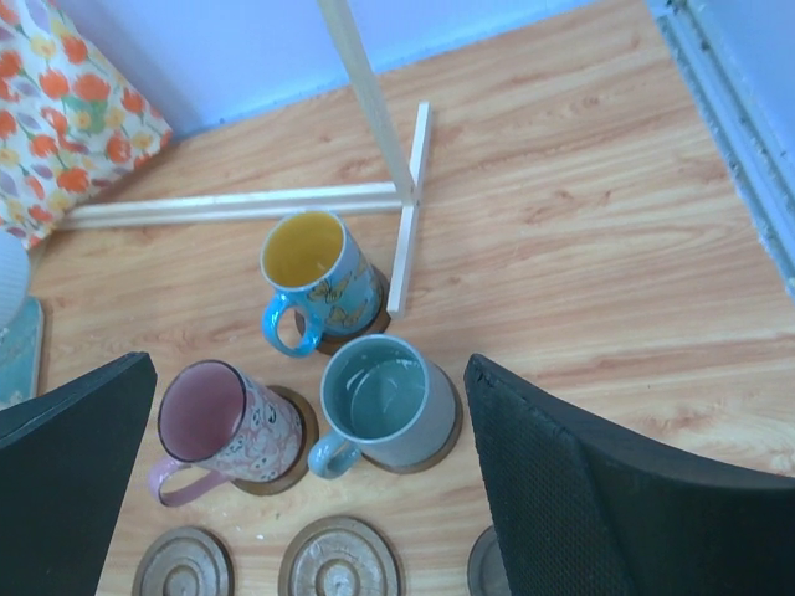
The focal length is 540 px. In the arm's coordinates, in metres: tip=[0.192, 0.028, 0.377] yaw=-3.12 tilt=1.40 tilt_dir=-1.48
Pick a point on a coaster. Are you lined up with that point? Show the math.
Coaster: pixel (338, 561)
Going straight down, the gripper lands at: (480, 522)
Gap right in the picture ≈ -0.125 m
Gap up in the picture ≈ -0.026 m
Picture right, in the arm's axes = (cos(yaw), sin(yaw)) = (cos(-3.12), sin(-3.12)) = (-1.000, -0.022)
Picture up, in the arm's axes = (-sin(yaw), cos(yaw)) = (0.022, -1.000)
Move = gap right × picture right + gap up × picture up = -0.125 × (-1.000, -0.022) + (-0.026) × (0.022, -1.000) = (0.124, 0.029) m
Target = tip + move = (0.192, 0.028) + (0.124, 0.029) = (0.316, 0.057) m
Distance to move = √(0.124² + 0.029²) = 0.127 m
Lined up (within 0.02 m)? 0.127 ≥ 0.02, so no
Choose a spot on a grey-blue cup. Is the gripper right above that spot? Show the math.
Grey-blue cup: pixel (389, 409)
Going straight down, the gripper lands at: (480, 522)
Gap right in the picture ≈ -0.068 m
Gap up in the picture ≈ 0.101 m
Picture right, in the arm's axes = (cos(yaw), sin(yaw)) = (cos(-3.12), sin(-3.12)) = (-1.000, -0.022)
Picture up, in the arm's axes = (-sin(yaw), cos(yaw)) = (0.022, -1.000)
Move = gap right × picture right + gap up × picture up = -0.068 × (-1.000, -0.022) + 0.101 × (0.022, -1.000) = (0.070, -0.100) m
Target = tip + move = (0.192, 0.028) + (0.070, -0.100) = (0.262, -0.072) m
Distance to move = √(0.070² + (-0.100)²) = 0.122 m
Lined up (within 0.02 m)? 0.122 ≥ 0.02, so no
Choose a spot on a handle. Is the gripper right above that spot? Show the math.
Handle: pixel (331, 460)
Going straight down, the gripper lands at: (480, 522)
Gap right in the picture ≈ -0.110 m
Gap up in the picture ≈ 0.048 m
Picture right, in the arm's axes = (cos(yaw), sin(yaw)) = (cos(-3.12), sin(-3.12)) = (-1.000, -0.022)
Picture up, in the arm's axes = (-sin(yaw), cos(yaw)) = (0.022, -1.000)
Move = gap right × picture right + gap up × picture up = -0.110 × (-1.000, -0.022) + 0.048 × (0.022, -1.000) = (0.111, -0.046) m
Target = tip + move = (0.192, 0.028) + (0.111, -0.046) = (0.303, -0.018) m
Distance to move = √(0.111² + (-0.046)²) = 0.120 m
Lined up (within 0.02 m)? 0.120 ≥ 0.02, so no
